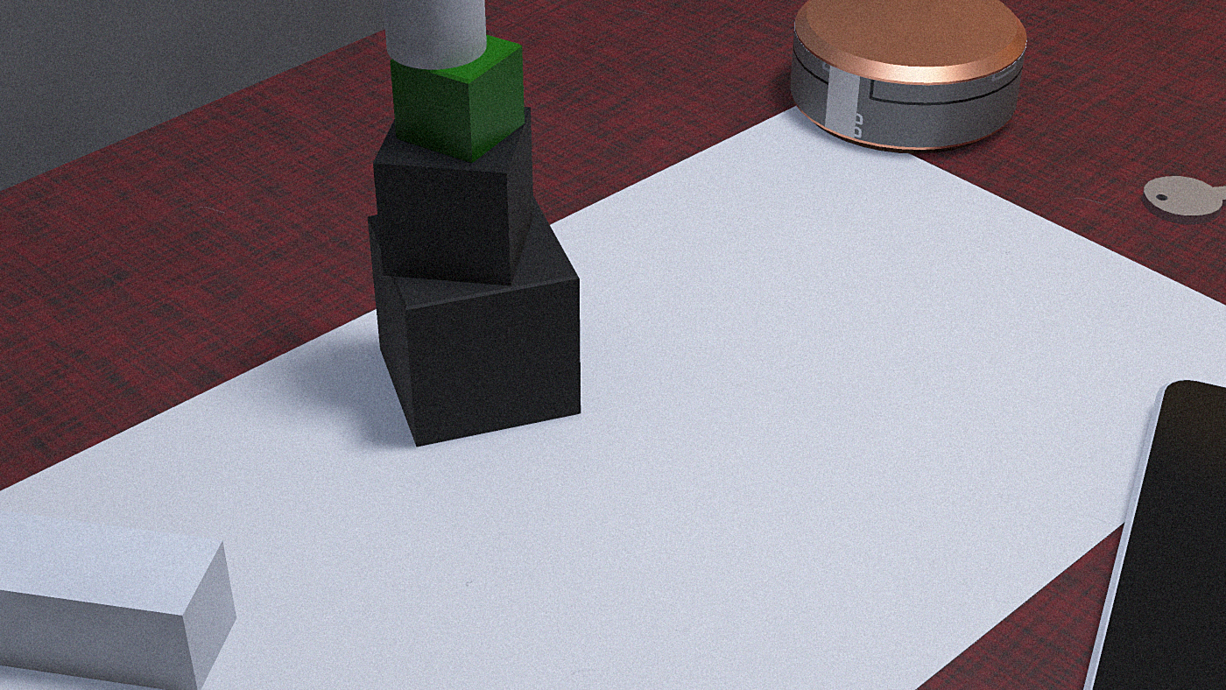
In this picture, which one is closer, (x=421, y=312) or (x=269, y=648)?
(x=269, y=648)

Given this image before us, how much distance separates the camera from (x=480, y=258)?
0.471 metres

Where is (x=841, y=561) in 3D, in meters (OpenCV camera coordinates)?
(0.060, 0.057, 0.459)

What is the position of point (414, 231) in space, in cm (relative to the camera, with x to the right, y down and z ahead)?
(-5.4, -3.1, 46.8)

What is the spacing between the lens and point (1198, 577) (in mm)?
443

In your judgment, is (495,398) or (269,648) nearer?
(269,648)

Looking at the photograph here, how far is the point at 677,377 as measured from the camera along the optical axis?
1.715 feet

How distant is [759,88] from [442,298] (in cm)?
24.1

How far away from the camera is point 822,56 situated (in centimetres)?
62.3

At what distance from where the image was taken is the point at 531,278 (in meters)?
0.478

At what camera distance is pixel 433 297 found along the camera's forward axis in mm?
470

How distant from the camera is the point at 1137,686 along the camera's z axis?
1.355ft

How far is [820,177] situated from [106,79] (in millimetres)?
456

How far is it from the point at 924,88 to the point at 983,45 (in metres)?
0.032

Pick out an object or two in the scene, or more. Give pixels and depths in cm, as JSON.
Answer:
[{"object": "block", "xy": [482, 343], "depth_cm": 48.1}, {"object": "can", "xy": [907, 71], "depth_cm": 60.9}]

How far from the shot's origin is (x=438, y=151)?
18.12 inches

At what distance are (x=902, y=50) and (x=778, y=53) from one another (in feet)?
0.276

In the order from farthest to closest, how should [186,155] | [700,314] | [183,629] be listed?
[186,155]
[700,314]
[183,629]
